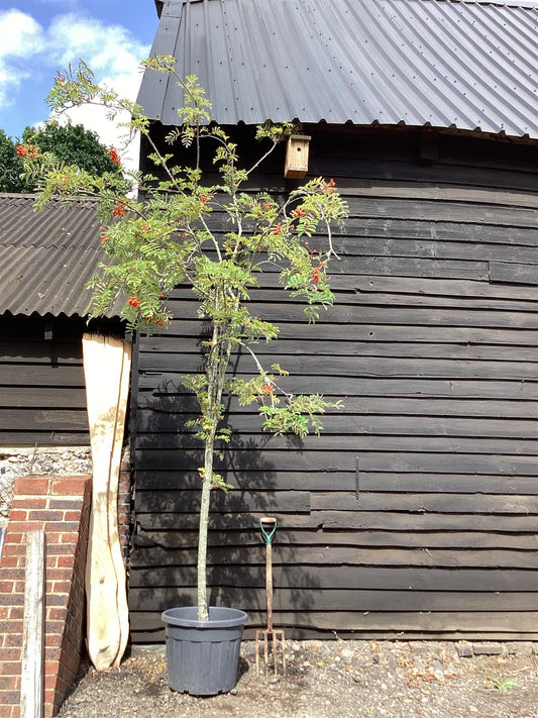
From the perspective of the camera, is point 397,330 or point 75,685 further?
point 397,330

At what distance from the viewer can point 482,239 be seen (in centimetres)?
551

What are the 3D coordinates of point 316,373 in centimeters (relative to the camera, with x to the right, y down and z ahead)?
(39, 12, 516)

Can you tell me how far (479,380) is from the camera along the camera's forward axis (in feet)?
17.4

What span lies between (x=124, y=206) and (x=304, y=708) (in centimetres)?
348

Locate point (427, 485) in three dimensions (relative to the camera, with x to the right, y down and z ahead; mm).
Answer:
(1304, 1039, 5105)

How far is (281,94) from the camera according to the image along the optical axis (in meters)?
5.54

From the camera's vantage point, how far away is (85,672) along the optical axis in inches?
174

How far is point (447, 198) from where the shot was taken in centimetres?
553

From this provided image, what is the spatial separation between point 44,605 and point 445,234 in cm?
427

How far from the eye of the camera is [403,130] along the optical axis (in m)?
5.48

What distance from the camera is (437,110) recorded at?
548cm

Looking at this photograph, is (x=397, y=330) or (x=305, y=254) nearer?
(x=305, y=254)

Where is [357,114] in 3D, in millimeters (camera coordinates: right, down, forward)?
(765, -2103, 5340)

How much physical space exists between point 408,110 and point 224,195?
178cm

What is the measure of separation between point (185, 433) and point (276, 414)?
1.12m

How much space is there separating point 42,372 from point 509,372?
4.05 metres

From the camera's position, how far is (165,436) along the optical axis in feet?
16.3

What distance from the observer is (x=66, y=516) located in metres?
4.17

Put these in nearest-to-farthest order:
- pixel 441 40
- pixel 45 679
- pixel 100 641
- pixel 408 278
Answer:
1. pixel 45 679
2. pixel 100 641
3. pixel 408 278
4. pixel 441 40

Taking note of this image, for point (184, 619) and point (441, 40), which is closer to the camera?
point (184, 619)

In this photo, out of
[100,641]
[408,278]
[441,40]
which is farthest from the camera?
[441,40]

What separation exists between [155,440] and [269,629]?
1652 millimetres
